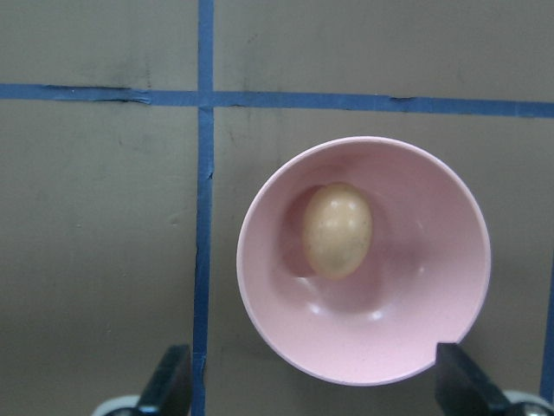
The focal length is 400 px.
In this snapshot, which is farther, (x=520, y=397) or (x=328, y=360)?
(x=520, y=397)

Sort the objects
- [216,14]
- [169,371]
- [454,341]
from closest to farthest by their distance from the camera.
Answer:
[169,371], [454,341], [216,14]

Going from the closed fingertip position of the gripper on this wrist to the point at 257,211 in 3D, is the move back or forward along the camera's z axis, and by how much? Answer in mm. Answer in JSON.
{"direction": "forward", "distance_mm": 60}

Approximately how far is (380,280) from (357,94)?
0.122 metres

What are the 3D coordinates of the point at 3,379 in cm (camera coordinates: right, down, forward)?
(-19.9, 12.4, 28.6)

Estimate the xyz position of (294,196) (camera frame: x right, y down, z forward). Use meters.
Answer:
(0.009, -0.007, 0.253)

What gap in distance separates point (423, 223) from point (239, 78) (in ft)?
0.492

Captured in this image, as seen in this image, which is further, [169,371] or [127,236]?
[127,236]

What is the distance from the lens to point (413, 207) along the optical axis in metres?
0.245

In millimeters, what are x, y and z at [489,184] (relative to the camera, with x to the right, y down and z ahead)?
(137, -15, 262)

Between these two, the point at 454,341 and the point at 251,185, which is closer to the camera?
the point at 454,341

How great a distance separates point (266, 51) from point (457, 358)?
0.694 feet

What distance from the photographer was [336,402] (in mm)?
278

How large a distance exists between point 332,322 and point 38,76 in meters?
0.255

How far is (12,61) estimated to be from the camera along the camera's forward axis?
26.9cm

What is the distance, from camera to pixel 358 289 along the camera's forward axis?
26.4 centimetres

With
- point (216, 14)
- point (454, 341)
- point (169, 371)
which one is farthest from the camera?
point (216, 14)

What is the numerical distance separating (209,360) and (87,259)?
0.360ft

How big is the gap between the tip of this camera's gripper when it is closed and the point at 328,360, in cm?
7.7

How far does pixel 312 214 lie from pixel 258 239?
0.116 ft

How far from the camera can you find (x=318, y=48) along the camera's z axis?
0.261 metres

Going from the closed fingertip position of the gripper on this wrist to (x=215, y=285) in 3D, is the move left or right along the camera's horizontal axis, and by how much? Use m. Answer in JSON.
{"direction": "left", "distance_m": 0.056}

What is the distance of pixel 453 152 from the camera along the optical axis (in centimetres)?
26.2

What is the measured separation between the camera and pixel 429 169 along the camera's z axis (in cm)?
21.4

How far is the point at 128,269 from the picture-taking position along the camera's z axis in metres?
0.276

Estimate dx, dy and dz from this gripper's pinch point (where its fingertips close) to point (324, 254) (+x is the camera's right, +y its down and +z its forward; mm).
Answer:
(13, -31, 73)

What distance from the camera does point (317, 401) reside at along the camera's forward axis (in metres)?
0.278
